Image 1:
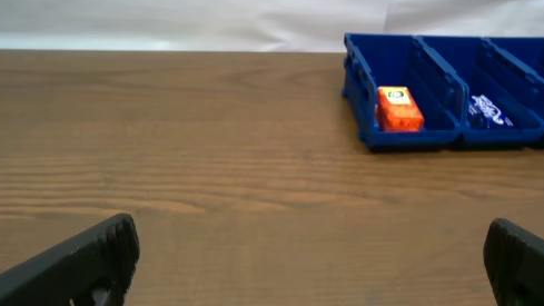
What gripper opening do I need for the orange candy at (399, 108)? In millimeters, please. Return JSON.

{"value_mm": 46}

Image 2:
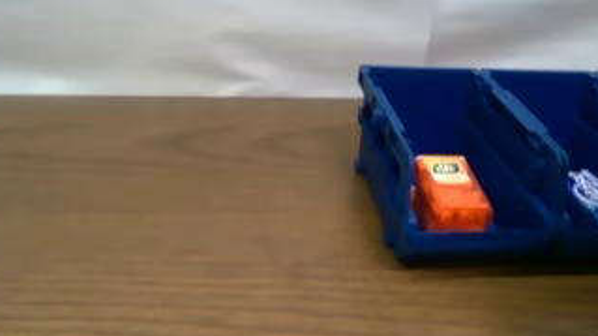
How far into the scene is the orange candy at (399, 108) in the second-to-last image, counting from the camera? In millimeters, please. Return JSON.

{"value_mm": 398}

